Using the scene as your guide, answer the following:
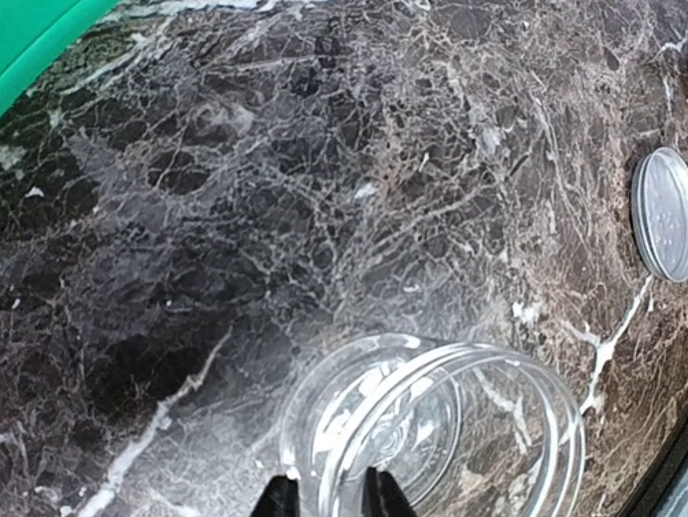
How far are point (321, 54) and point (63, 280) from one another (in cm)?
12.1

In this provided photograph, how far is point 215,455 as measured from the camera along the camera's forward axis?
0.478 feet

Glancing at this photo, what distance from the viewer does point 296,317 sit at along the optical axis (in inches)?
6.26

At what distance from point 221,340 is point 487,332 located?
0.359 feet

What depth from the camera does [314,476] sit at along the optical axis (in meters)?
0.160

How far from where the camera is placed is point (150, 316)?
0.457 feet

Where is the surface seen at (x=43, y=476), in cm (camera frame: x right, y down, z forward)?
(-9.7, 7.3, 12.1)

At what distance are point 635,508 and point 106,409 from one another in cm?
31.9

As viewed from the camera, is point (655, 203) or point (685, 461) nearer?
point (655, 203)

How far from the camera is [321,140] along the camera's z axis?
165 millimetres

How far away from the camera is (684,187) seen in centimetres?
25.4

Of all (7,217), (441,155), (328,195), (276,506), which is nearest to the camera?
(276,506)

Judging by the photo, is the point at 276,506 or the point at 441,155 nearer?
the point at 276,506

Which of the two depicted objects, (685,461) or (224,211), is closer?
(224,211)

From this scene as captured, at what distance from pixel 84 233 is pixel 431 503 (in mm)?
169

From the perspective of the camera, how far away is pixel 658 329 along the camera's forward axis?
0.252 meters

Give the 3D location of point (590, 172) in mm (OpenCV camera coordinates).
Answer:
(132, -45, 226)

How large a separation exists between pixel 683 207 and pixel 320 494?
0.276 m

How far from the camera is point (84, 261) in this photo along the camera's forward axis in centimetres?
13.1

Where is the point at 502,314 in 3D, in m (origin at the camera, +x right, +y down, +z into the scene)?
(0.069, 0.024, 0.196)

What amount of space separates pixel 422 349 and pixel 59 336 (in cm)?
13.0

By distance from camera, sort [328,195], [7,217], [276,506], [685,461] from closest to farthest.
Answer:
[276,506], [7,217], [328,195], [685,461]

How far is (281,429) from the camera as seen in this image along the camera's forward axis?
15.5cm
